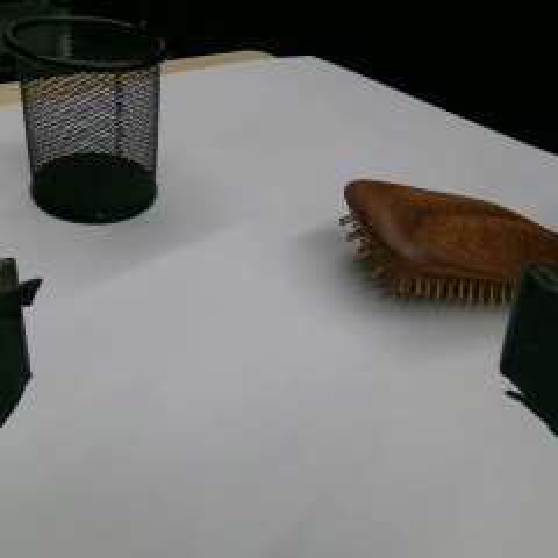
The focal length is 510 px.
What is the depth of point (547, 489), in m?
0.21
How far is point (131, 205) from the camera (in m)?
0.32
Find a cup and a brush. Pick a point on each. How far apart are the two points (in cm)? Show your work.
Cup: pixel (89, 115), depth ≈ 27.0 cm
Brush: pixel (449, 233), depth ≈ 27.7 cm
Gap in the image plane ≈ 20.6 cm
Depth gap = 27.7 − 27.0 = 0.7 cm
Total distance = √(gap in the image plane² + depth gap²) = √(20.6² + 0.7²) = 20.6 cm
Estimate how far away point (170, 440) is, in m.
0.21
